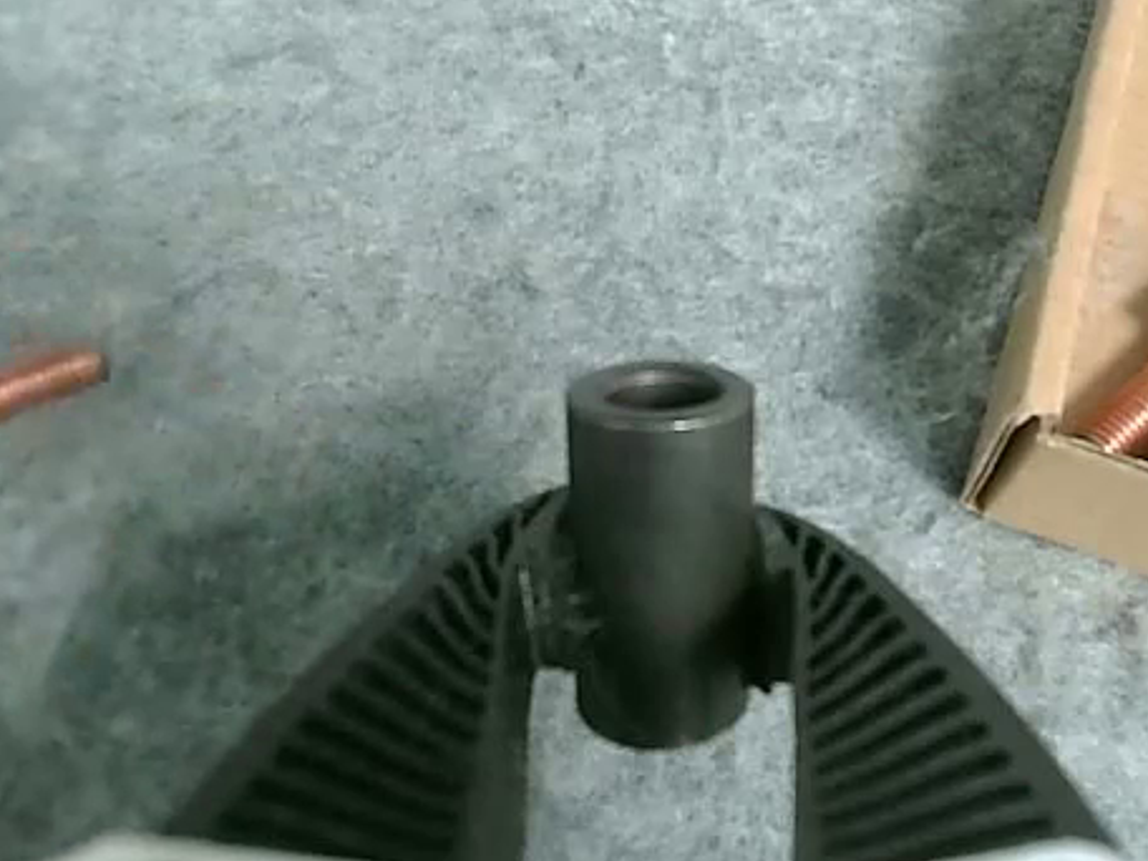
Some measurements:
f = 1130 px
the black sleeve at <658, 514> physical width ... 1.9 centimeters.
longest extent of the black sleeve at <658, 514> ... 3.9 centimeters.
